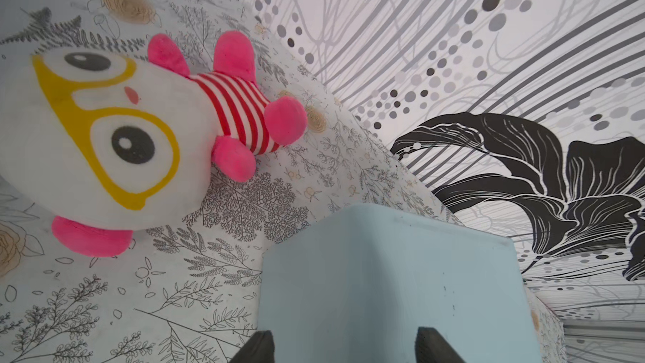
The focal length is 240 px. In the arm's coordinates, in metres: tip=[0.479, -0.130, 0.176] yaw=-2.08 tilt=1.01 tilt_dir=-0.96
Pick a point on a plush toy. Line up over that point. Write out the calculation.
Plush toy: at (112, 128)
Going straight down, the gripper lands at: (238, 324)
Gap right in the picture ≈ -0.106 m
Gap up in the picture ≈ 0.104 m
Picture right, in the arm's axes = (cos(yaw), sin(yaw)) = (cos(-2.08), sin(-2.08)) = (-0.487, -0.873)
Picture up, in the arm's axes = (-sin(yaw), cos(yaw)) = (0.873, -0.487)
Move = gap right × picture right + gap up × picture up = -0.106 × (-0.487, -0.873) + 0.104 × (0.873, -0.487) = (0.142, 0.042) m
Goal = tip + move = (0.479, -0.130) + (0.142, 0.042) = (0.621, -0.088) m
Length of the move = √(0.142² + 0.042²) = 0.148 m
Lined up already (within 0.02 m)? 0.148 ≥ 0.02, so no
